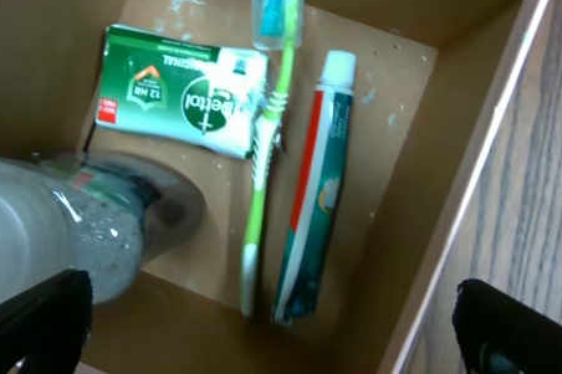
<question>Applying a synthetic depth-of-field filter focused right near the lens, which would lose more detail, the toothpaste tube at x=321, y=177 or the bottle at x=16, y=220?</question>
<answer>the toothpaste tube</answer>
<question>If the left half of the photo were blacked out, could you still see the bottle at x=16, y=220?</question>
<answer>no</answer>
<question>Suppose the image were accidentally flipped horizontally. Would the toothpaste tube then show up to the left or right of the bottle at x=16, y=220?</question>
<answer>left</answer>
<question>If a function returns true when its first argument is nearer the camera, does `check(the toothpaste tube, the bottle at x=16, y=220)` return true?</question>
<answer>no</answer>
